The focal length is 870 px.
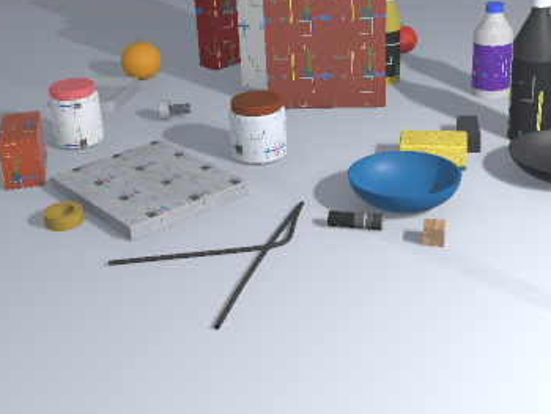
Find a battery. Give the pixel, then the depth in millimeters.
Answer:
(355, 219), 1143 millimeters

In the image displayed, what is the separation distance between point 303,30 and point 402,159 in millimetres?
358

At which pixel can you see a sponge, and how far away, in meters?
(436,144), 1.297 meters

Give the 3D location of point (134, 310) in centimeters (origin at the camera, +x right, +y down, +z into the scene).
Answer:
(-16.3, 12.0, 100.1)

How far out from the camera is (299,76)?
1.537 m

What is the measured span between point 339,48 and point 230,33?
35.5cm

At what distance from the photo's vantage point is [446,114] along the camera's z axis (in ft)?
4.941

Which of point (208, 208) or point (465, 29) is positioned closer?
point (208, 208)

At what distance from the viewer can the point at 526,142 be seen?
1.315m

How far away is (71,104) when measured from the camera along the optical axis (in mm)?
1402

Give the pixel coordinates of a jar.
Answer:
(257,128)

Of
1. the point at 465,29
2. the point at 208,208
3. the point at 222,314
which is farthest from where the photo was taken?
the point at 465,29

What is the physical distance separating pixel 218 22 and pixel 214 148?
1.436 feet

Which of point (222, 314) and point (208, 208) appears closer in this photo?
point (222, 314)

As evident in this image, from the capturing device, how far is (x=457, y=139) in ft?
4.294

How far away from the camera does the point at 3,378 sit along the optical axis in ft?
2.941

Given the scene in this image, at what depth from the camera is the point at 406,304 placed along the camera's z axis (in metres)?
0.992

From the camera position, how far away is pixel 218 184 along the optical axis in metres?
1.245

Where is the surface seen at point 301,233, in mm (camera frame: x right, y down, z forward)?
(34, 35, 1149)

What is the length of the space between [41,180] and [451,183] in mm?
609
